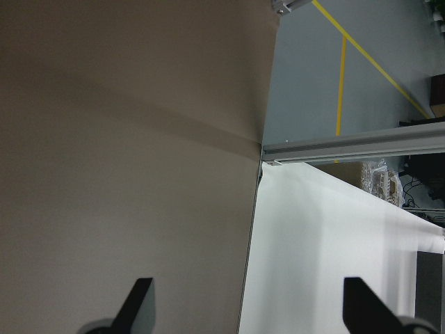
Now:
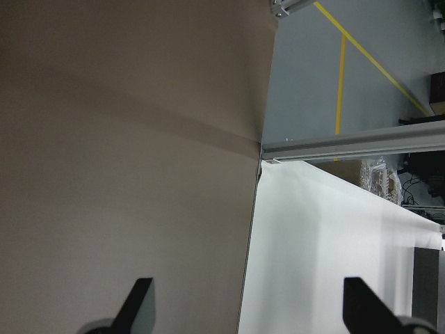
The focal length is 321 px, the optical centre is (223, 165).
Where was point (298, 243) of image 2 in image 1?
[300, 247]
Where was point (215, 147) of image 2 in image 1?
[214, 148]
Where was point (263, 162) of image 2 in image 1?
[263, 164]
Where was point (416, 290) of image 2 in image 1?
[419, 294]
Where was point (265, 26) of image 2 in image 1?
[266, 24]
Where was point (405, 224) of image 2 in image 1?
[408, 227]
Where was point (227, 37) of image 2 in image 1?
[227, 34]
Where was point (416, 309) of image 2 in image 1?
[419, 313]
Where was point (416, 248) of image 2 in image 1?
[419, 252]
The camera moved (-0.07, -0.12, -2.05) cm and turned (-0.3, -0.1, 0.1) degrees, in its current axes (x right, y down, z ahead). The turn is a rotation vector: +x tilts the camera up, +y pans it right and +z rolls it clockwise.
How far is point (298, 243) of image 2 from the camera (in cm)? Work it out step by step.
Match in image 1: (300, 247)
Lens distortion: small
Corrected for the turn = (300, 247) rotated by (0.3, 0.1, -0.1) degrees = (301, 245)
Shift in x = 301 - 298 = 3 px, too small to triangulate
Depth ≈ 71.7 cm
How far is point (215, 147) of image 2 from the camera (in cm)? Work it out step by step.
Match in image 1: (214, 148)
Lens distortion: small
Corrected for the turn = (214, 148) rotated by (0.3, 0.1, -0.1) degrees = (215, 146)
Shift in y = 146 - 147 = -1 px, too small to triangulate
Depth ≈ 55.0 cm
